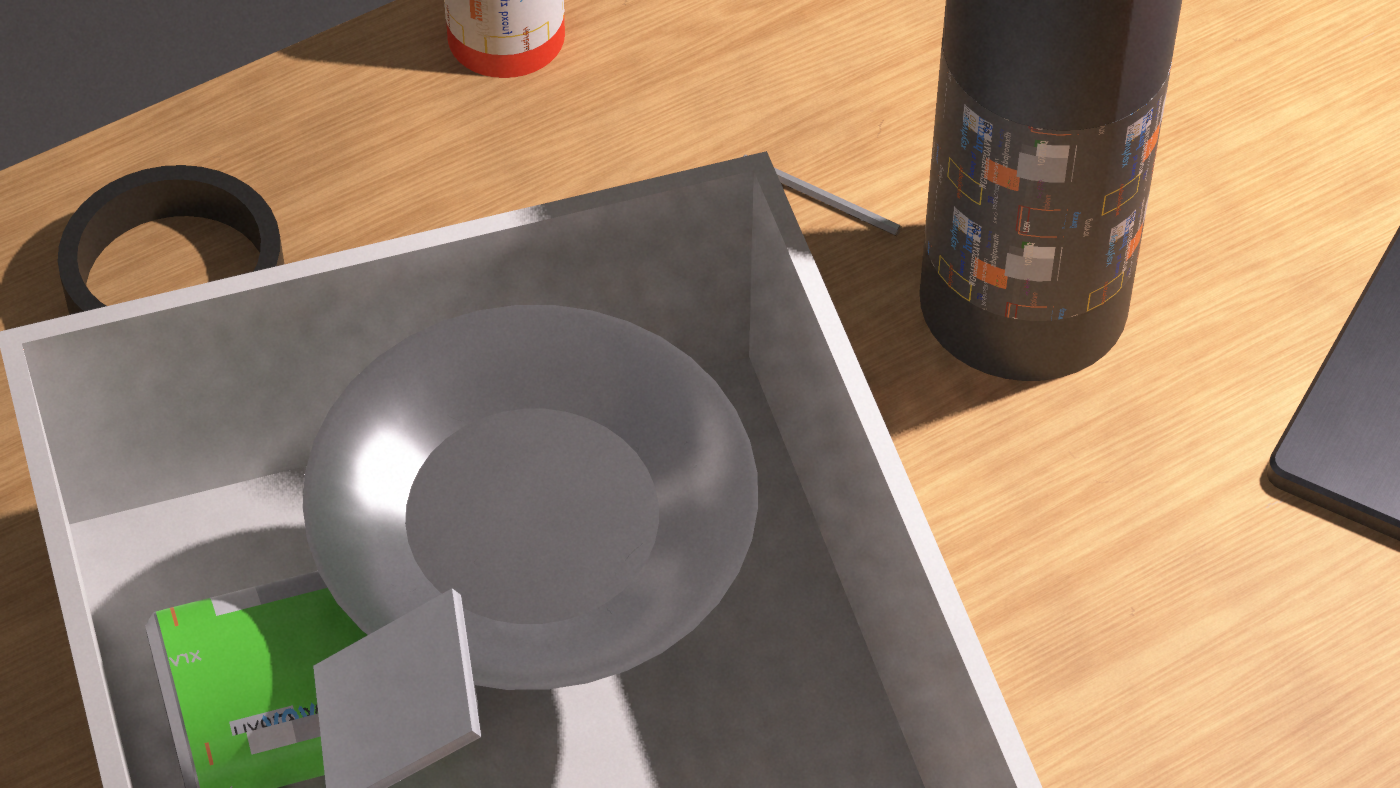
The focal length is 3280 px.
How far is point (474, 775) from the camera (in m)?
1.236
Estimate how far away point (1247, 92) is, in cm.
145.1
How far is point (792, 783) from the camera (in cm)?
123.5
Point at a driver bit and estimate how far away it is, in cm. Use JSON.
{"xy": [838, 203], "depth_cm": 140.5}
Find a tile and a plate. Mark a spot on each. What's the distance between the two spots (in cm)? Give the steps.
Tile: at (397, 698), depth ≈ 113.9 cm
Plate: at (534, 491), depth ≈ 121.7 cm
Gap across the image ≈ 8.2 cm
Depth gap = 121.7 − 113.9 = 7.8 cm
Total distance = √(gap across the image² + depth gap²) = √(8.2² + 7.8²) = 11.3 cm
